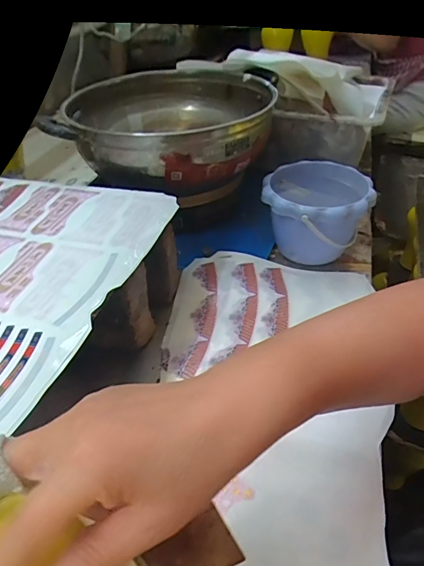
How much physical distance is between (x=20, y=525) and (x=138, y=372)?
1.087 ft

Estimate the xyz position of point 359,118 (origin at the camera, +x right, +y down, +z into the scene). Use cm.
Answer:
(26.2, -29.1, 72.3)

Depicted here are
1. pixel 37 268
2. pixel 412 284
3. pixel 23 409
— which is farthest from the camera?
pixel 37 268

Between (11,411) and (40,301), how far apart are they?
0.12 m

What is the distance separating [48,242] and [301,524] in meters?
0.39

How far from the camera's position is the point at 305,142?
79.4cm

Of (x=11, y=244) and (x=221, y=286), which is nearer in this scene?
(x=11, y=244)

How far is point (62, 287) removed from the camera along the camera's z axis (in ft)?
1.34

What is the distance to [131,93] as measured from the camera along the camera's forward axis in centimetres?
75.8

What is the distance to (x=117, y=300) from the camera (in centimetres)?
45.0

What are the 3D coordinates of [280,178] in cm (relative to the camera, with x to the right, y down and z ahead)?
(10.4, -15.9, 62.3)

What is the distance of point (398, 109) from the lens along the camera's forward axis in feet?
7.20

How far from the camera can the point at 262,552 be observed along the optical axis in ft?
1.11

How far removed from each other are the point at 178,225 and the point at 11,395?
0.41 meters

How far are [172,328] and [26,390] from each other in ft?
0.79

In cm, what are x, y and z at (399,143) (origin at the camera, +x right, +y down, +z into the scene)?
(112.4, -83.4, 244.8)

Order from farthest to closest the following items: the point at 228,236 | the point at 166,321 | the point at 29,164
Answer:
the point at 29,164, the point at 228,236, the point at 166,321

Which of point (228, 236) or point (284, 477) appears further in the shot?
point (228, 236)

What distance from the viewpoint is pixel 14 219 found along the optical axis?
51.0 cm

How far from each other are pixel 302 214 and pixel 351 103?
1.161ft

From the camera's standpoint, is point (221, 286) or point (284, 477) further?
point (221, 286)

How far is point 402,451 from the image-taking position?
0.74 meters

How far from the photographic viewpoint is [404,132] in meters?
2.47
